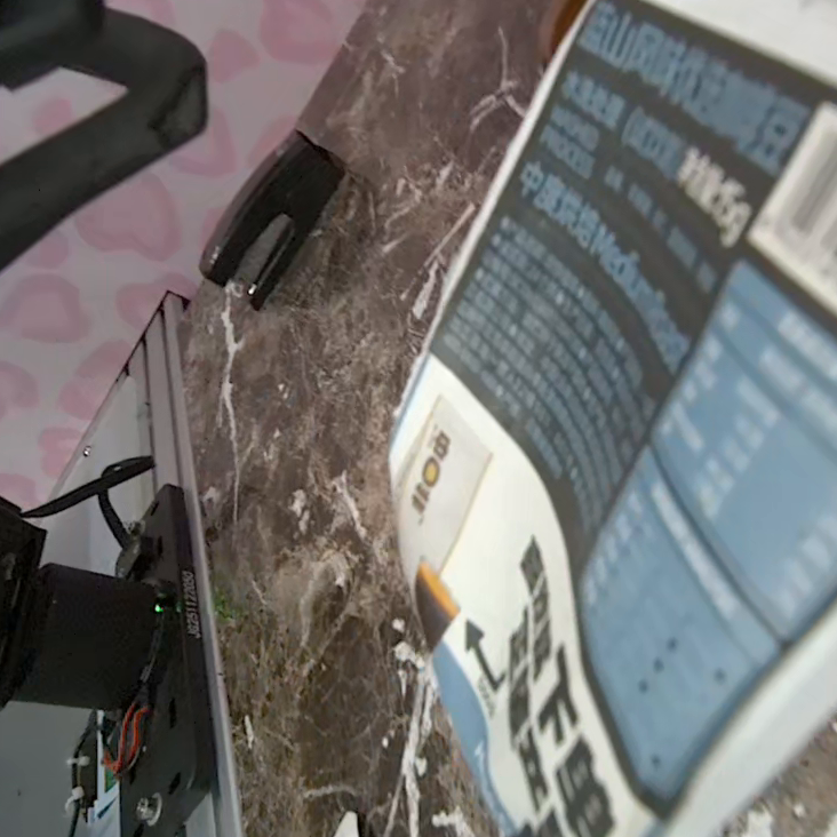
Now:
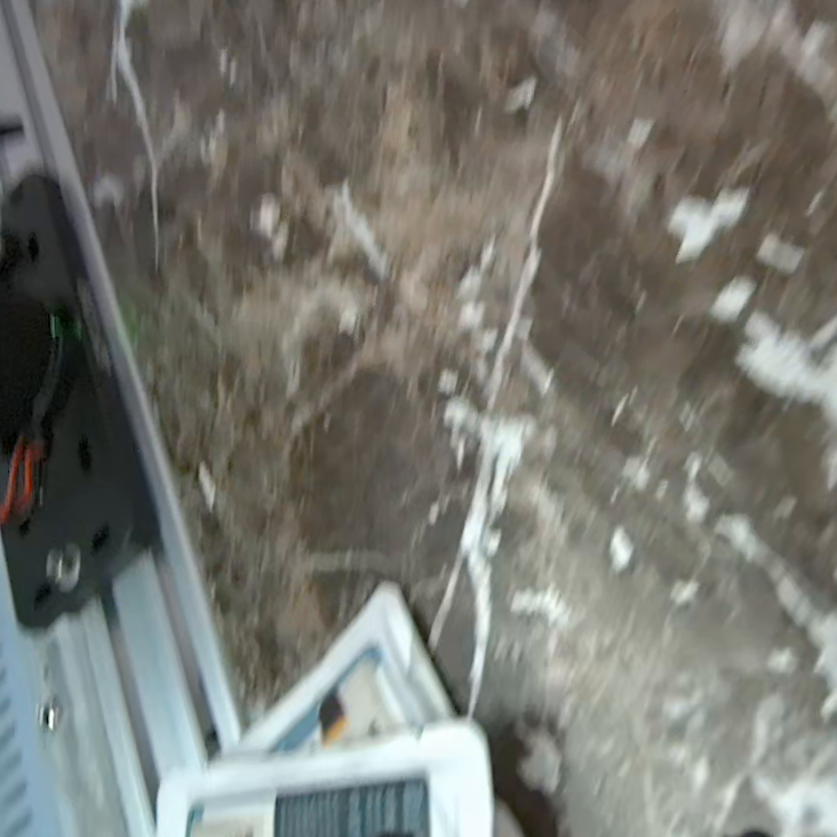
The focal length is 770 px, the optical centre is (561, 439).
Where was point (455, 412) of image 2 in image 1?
[402, 650]
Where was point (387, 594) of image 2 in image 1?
[348, 822]
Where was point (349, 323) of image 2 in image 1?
[341, 581]
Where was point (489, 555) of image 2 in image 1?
[419, 779]
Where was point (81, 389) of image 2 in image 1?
[174, 659]
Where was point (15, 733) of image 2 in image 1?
out of view
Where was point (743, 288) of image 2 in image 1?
hidden
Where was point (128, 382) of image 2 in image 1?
[210, 647]
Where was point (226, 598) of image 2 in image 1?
[253, 830]
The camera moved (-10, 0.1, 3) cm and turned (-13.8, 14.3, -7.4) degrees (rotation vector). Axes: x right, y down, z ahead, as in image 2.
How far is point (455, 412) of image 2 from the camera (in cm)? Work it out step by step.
In image 1: (402, 650)
Lens distortion: small, but non-square pixels can throw off triangulation
Depth ≈ 23.9 cm
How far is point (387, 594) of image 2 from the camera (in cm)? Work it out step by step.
In image 1: (348, 822)
Lens distortion: small, but non-square pixels can throw off triangulation
Depth ≈ 23.3 cm
